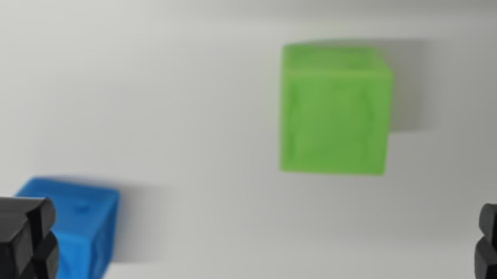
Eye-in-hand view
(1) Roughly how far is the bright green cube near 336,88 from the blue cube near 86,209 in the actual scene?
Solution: 16.4 cm
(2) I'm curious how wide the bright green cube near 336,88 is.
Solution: 5.4 cm
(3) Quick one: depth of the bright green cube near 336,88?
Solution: 26.2 cm
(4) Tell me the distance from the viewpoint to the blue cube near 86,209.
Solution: 31.0 cm
